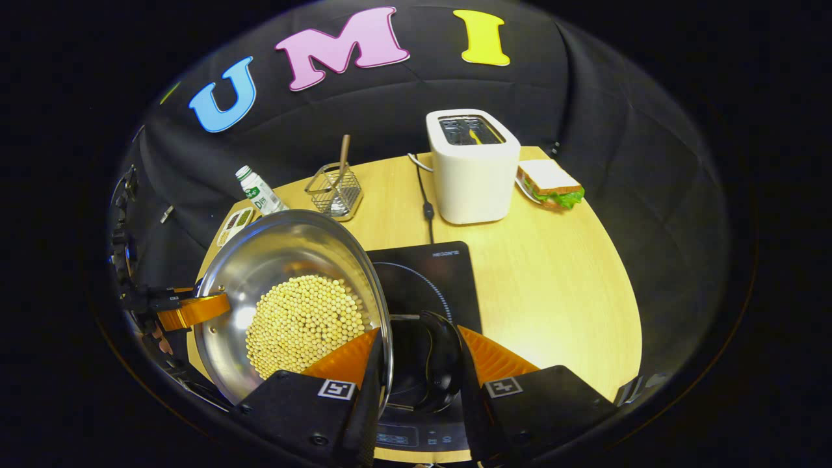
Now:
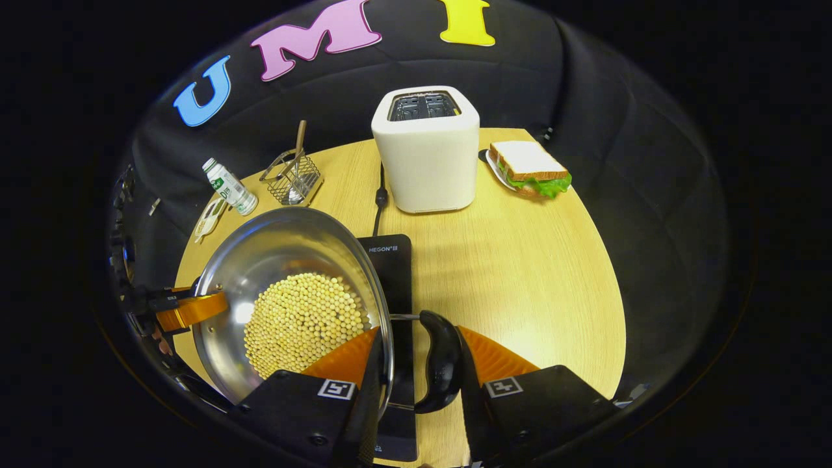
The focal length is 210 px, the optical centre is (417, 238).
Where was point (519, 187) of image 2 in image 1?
[543, 200]
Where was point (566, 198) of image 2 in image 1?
[580, 208]
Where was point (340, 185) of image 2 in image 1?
[381, 198]
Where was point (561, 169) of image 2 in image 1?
[575, 183]
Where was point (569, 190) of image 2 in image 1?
[582, 200]
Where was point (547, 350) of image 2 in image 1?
[576, 332]
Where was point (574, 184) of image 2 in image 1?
[585, 196]
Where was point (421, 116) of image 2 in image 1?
[464, 138]
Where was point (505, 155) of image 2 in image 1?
[530, 173]
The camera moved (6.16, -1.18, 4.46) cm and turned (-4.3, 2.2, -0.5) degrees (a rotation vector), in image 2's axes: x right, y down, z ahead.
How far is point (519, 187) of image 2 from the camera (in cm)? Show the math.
Same point in image 1: (543, 200)
Lens distortion: too large to triangulate
Depth by eye ~ 27.5 cm
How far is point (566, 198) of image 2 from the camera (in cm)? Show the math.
Same point in image 1: (580, 208)
Lens distortion: too large to triangulate
Depth by eye ~ 28.2 cm
